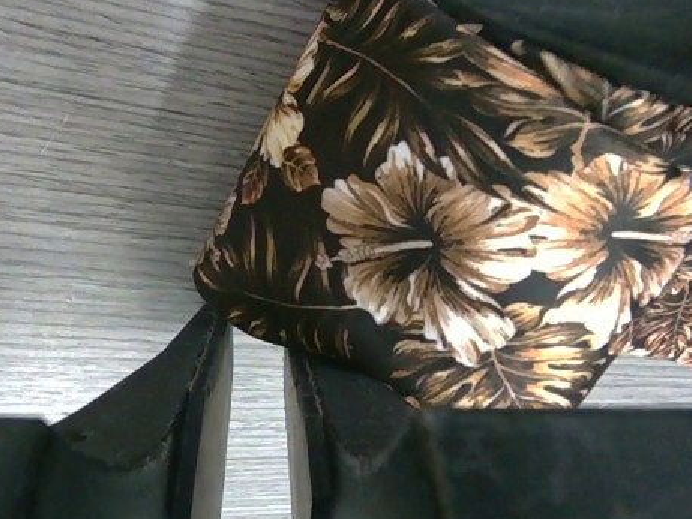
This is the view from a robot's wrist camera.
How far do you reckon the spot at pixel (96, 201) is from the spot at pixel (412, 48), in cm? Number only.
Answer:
6.7
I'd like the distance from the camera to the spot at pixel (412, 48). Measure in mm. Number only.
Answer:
96
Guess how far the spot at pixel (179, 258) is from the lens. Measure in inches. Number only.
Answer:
5.4
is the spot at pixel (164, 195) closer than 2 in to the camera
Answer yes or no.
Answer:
No.
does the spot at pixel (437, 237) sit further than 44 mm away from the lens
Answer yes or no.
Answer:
Yes.
